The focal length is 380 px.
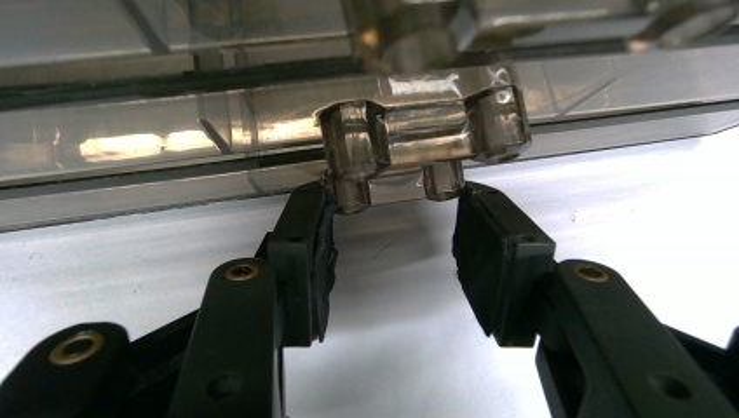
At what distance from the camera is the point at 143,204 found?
3.88 inches

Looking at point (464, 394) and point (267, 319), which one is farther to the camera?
point (464, 394)

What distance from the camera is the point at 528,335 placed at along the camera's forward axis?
76 mm

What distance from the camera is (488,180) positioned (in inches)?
4.70

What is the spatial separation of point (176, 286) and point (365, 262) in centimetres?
5.3

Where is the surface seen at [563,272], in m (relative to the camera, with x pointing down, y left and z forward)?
(0.011, -0.035, 0.068)

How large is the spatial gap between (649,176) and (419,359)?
0.324 ft

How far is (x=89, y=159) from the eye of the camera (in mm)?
66

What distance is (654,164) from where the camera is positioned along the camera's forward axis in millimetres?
128

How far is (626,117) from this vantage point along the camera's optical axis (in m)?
0.093

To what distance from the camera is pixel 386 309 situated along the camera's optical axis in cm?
11.1

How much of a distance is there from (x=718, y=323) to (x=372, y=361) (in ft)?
0.378

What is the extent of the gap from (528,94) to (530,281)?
0.035 meters

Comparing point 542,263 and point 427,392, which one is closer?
point 542,263

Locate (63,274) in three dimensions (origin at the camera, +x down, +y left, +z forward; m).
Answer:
(0.018, 0.083, 0.101)

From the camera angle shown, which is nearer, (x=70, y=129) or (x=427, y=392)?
(x=70, y=129)

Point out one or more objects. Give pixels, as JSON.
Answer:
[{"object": "clear plastic latch", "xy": [419, 138]}]

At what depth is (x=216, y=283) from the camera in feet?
0.213
